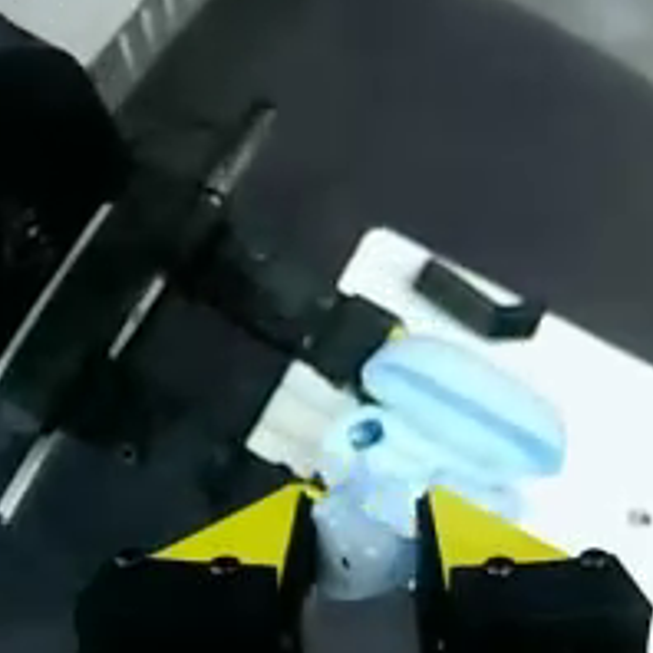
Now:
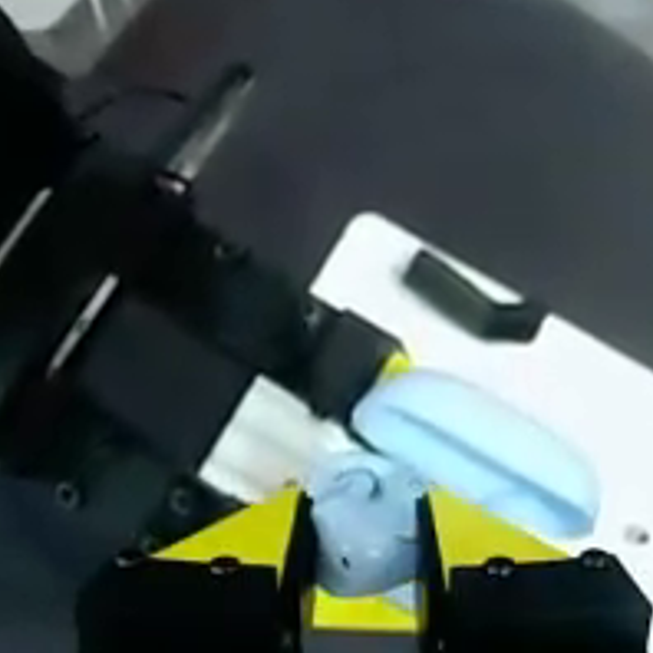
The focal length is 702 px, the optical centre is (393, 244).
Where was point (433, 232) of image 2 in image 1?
[440, 241]
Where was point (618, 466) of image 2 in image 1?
[615, 452]
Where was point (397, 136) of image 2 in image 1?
[404, 157]
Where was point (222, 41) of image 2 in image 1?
[241, 75]
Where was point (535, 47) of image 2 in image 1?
[530, 70]
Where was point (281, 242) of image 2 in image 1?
[302, 257]
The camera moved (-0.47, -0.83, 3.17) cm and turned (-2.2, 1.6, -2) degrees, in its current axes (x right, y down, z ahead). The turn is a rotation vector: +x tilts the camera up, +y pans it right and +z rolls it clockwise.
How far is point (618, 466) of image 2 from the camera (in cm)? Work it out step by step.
Match in image 1: (615, 452)
Lens distortion: too large to triangulate
Depth by eye ≈ 31.5 cm
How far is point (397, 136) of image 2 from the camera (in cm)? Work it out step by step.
Match in image 1: (404, 157)
Lens distortion: small
Without the rotation = (404, 157) rotated by (2.2, -1.6, 2) degrees = (388, 130)
Parallax in x = 388 − 397 = -9 px, too small to triangulate
Depth by eye ≈ 35.6 cm
